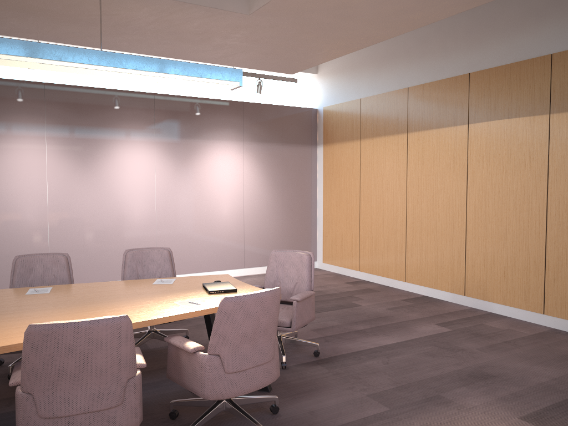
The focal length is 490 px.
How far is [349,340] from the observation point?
16.6 feet

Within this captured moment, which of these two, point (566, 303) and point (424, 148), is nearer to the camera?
point (566, 303)

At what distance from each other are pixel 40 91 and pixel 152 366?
4.59 meters

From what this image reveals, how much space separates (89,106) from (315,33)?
398 centimetres

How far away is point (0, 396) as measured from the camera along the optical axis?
3.71 m

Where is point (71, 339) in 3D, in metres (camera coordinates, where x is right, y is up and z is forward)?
(-1.01, -0.60, 2.33)

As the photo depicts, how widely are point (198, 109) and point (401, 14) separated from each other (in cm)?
451

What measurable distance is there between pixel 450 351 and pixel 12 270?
164 inches

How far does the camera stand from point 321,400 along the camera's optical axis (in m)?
3.66

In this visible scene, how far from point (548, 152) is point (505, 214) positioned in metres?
0.88

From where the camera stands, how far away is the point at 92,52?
3407 mm

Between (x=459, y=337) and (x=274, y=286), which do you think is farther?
(x=459, y=337)

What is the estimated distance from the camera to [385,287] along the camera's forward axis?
7.67 meters

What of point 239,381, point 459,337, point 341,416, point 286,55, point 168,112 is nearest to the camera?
point 239,381

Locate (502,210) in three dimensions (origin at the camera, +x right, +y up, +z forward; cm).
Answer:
(267, 3, 599)

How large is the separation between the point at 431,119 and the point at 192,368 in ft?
17.2

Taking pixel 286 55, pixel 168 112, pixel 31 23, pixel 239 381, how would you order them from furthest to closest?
pixel 168 112, pixel 286 55, pixel 31 23, pixel 239 381

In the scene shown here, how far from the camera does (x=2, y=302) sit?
3.57m

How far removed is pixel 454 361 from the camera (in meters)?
4.46

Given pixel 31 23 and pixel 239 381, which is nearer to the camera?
pixel 239 381

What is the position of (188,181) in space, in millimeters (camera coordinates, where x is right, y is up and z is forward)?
(-1572, 515, 8082)

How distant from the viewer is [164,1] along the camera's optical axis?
4.02 metres

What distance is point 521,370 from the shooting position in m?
4.24
